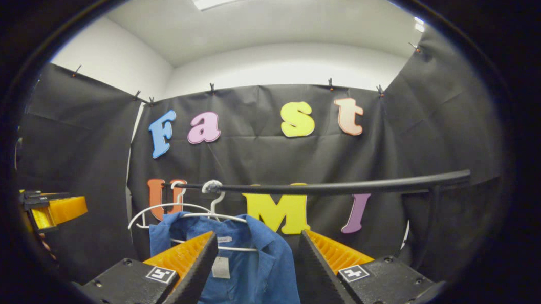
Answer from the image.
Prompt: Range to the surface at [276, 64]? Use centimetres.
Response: About 193.1 cm.

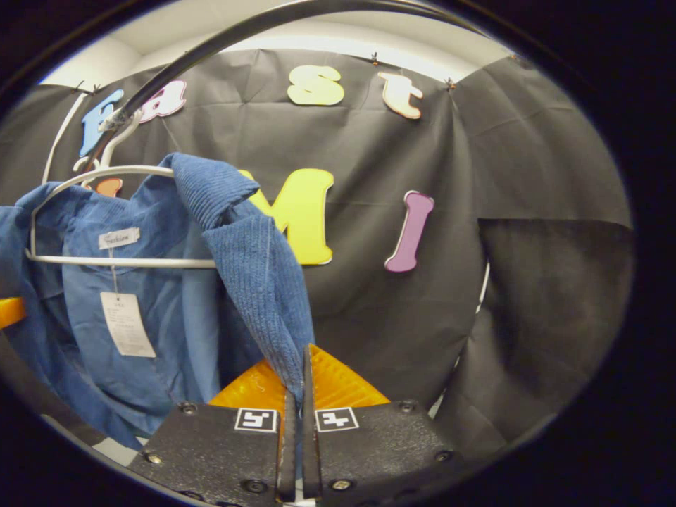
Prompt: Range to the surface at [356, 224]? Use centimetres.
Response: About 67.3 cm.

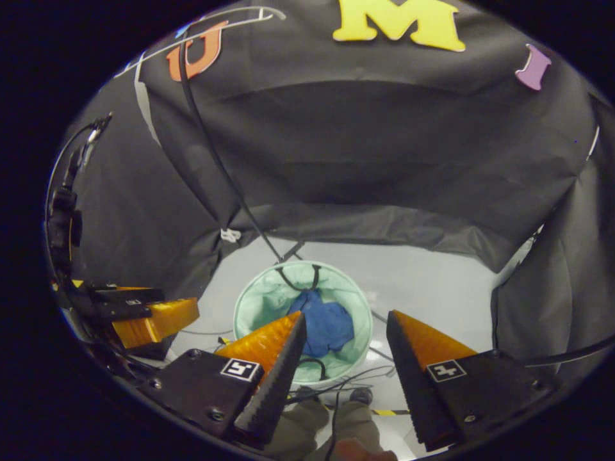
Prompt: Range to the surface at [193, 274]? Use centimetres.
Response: About 112.8 cm.

